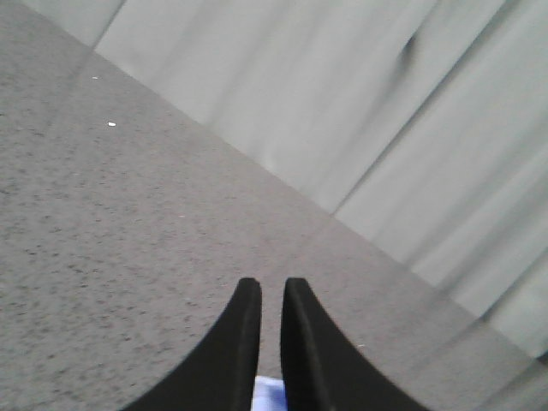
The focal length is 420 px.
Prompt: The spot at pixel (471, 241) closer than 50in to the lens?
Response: Yes.

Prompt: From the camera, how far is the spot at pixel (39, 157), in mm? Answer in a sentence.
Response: In this image, the depth of the spot at pixel (39, 157) is roughly 298mm.

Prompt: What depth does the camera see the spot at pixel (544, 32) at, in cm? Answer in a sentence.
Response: The distance between the lens and the spot at pixel (544, 32) is 61.7cm.

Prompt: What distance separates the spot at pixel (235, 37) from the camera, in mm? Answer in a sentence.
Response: From where the picture was taken, the spot at pixel (235, 37) is about 574mm away.

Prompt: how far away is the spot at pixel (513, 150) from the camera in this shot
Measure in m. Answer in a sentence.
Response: The depth of the spot at pixel (513, 150) is 0.694m.

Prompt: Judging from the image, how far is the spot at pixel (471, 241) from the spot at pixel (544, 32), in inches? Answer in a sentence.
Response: The distance separating the spot at pixel (471, 241) and the spot at pixel (544, 32) is roughly 13.7in.

